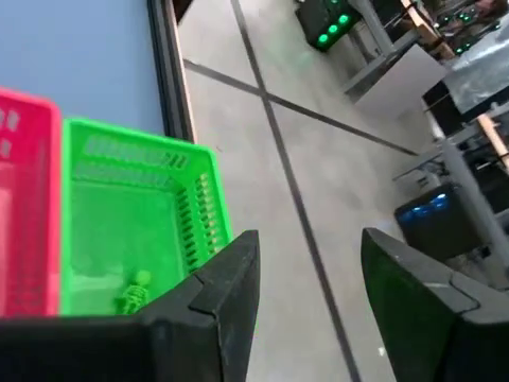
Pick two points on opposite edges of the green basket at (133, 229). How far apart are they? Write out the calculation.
Actual size ≈ 11.1 cm
Opposite edges: (62, 216), (228, 219)
Size in pixels = √((228 − 62)² + (219 − 216)²) = 166 px
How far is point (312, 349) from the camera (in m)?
1.430
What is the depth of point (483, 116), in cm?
240.0
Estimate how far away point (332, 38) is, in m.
3.219
